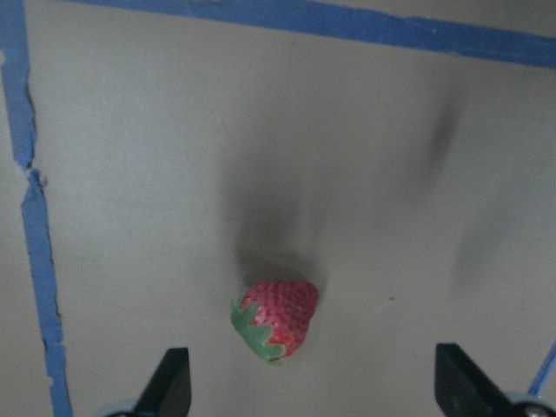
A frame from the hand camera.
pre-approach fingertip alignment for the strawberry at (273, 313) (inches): 0.6 to the left and 0.8 up
